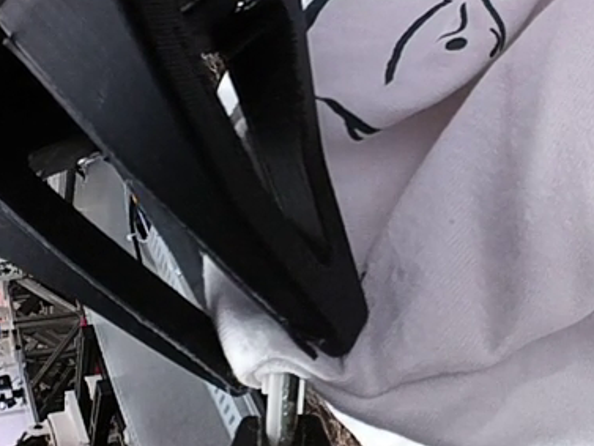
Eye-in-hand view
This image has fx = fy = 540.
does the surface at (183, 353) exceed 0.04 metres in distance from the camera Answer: Yes
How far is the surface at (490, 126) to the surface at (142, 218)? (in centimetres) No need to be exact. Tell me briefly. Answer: distance from the surface at (490, 126) to the surface at (142, 218) is roughly 54 centimetres
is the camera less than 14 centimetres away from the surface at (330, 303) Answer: Yes
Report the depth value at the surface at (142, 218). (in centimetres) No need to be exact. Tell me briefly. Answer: Seen from the camera, the surface at (142, 218) lies at a depth of 59 centimetres.
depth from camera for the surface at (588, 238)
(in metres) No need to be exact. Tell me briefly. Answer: Seen from the camera, the surface at (588, 238) lies at a depth of 0.09 metres.
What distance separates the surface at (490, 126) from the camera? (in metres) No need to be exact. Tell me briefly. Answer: The distance from the camera to the surface at (490, 126) is 0.10 metres.
